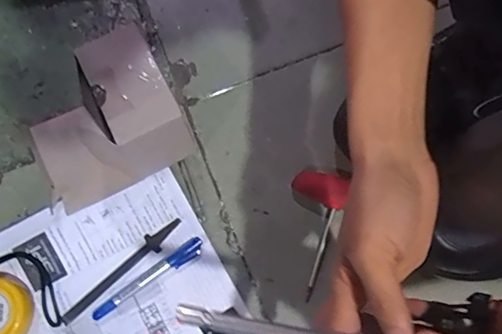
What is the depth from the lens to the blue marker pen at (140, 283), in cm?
51.1
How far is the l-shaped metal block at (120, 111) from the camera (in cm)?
50.1
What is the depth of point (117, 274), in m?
0.516
